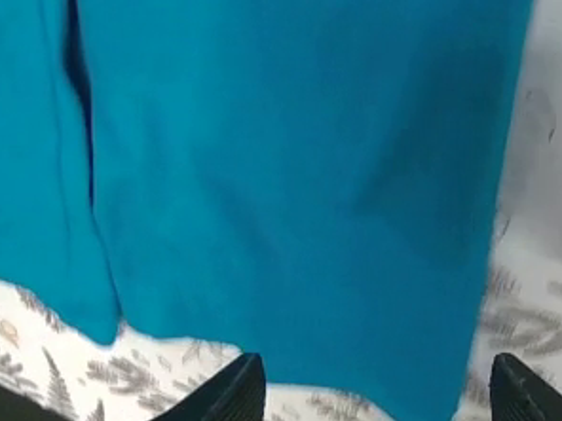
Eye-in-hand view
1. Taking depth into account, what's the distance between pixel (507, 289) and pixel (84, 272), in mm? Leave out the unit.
138
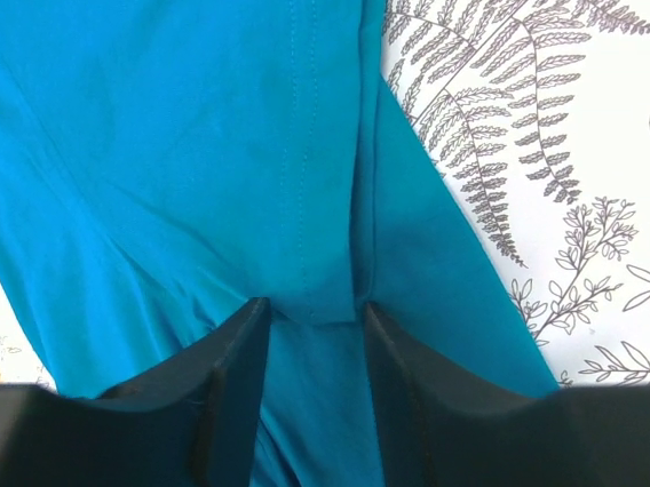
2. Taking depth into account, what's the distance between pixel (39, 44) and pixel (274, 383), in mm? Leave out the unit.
164
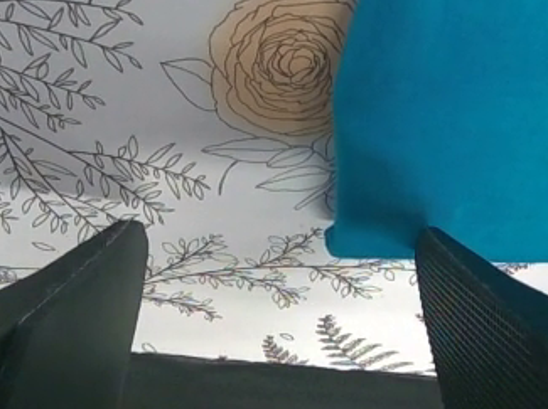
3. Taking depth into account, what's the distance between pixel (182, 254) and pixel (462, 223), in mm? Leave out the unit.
73
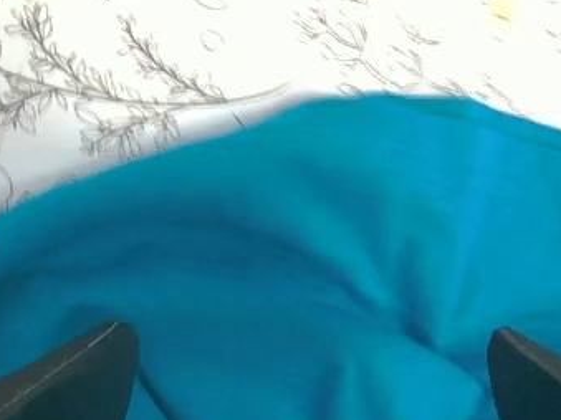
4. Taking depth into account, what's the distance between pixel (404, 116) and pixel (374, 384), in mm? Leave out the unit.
84
